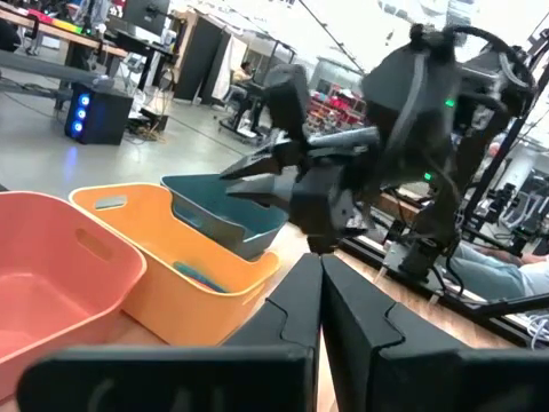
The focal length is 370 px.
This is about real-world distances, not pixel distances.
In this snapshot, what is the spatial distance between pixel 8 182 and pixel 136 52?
2.027 meters

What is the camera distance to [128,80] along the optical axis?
3704 millimetres

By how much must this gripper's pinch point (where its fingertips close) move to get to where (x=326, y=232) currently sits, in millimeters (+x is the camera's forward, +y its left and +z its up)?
(197, -28, -2)

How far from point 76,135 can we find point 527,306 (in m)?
3.522

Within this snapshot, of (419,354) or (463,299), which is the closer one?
(419,354)

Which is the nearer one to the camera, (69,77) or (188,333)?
(188,333)

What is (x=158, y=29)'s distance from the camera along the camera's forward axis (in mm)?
3779

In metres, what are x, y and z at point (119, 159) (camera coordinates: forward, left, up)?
(3.309, 1.354, 0.406)

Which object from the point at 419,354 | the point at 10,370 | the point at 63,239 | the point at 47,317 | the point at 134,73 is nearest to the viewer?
the point at 419,354

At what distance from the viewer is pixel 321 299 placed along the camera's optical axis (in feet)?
0.271

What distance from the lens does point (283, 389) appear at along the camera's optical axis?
0.115 ft

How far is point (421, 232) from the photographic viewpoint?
70.2cm

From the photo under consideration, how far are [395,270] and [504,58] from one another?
43.2cm

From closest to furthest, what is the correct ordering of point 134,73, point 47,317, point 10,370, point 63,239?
1. point 10,370
2. point 47,317
3. point 63,239
4. point 134,73

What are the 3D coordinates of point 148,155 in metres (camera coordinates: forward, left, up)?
(3.746, 1.251, 0.506)

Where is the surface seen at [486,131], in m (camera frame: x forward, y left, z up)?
(0.553, -0.326, 0.115)

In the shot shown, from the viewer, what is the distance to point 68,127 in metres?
3.334

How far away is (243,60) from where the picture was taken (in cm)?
486.1

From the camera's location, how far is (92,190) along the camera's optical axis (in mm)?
390

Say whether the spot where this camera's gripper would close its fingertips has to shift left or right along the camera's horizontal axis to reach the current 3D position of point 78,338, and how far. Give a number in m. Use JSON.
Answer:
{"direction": "left", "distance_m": 0.151}

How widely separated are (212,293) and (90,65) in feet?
12.524

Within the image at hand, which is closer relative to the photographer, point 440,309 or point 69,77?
point 440,309

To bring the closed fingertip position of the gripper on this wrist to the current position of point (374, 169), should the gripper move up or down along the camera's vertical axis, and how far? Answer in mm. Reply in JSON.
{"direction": "up", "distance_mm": 52}

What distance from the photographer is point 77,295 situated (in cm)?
33.7

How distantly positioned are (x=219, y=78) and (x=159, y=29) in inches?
38.75

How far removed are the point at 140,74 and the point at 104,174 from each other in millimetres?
1443

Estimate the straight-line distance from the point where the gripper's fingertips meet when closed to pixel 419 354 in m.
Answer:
0.059
